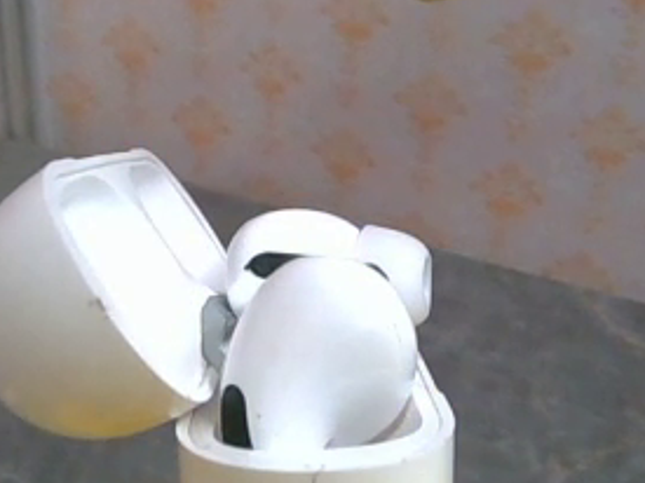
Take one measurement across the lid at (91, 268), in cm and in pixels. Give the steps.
Actual span ~ 2.6 cm
Opposite edges: (91, 158), (91, 437)
Span in the image = 437 - 158 = 279 px
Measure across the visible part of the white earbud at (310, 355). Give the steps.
Actual span ~ 1.5 cm
Opposite edges: (228, 351), (415, 361)
Span in the image = sqrt((415 - 228)**2 + (361 - 351)**2) = 187 px
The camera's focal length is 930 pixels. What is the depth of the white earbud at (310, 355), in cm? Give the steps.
Distance = focal length * actual span / span in the image = 930 * 1.5 / 187 = 7.5 cm
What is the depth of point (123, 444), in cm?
50.8
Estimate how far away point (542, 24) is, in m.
0.680
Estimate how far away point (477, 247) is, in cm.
77.4
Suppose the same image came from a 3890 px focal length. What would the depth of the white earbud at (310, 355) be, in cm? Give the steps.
Distance = focal length * actual span / span in the image = 3890 * 1.5 / 187 = 31.2 cm
